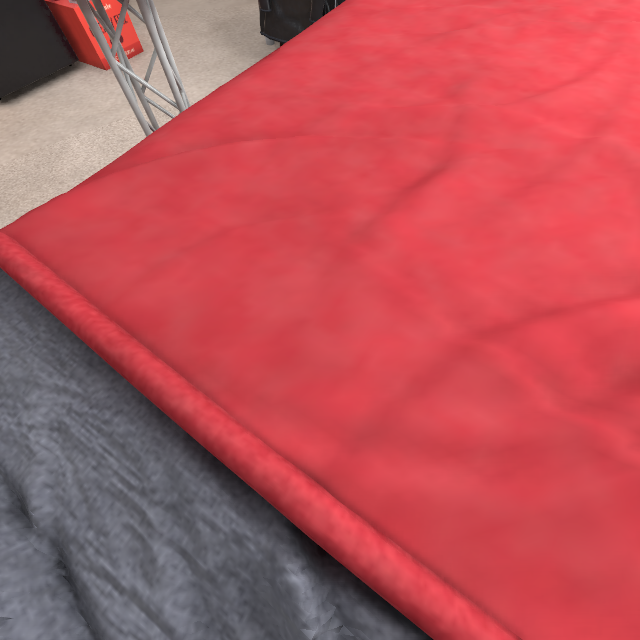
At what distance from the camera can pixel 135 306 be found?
0.837ft

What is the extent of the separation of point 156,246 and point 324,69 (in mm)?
390

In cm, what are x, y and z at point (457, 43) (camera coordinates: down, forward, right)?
(-45.6, 48.5, 22.7)

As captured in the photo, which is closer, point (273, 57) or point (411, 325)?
point (411, 325)

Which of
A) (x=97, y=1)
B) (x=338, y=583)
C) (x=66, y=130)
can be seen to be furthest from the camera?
(x=66, y=130)

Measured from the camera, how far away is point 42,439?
0.761ft

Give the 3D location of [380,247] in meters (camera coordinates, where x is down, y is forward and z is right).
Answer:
(-0.070, 0.283, 0.058)

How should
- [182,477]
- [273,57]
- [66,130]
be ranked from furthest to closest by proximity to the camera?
1. [66,130]
2. [273,57]
3. [182,477]

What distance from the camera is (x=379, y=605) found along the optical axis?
172 millimetres

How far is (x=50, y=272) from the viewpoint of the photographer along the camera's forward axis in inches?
10.39

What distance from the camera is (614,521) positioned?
0.178 m

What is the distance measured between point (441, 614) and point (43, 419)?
0.305 meters

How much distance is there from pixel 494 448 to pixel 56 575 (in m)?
0.311

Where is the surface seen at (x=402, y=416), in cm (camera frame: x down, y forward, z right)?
(6.7, 20.6, 5.8)

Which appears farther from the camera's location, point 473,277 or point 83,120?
point 83,120

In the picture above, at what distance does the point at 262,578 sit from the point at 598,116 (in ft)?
2.049

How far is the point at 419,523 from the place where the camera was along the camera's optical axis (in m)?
0.179

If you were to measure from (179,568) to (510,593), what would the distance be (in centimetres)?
20.1

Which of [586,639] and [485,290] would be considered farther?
[485,290]

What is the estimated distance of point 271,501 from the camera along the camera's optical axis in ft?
0.588

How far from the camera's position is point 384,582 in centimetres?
15.8

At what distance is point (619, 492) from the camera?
0.181 meters

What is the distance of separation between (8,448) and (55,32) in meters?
2.332
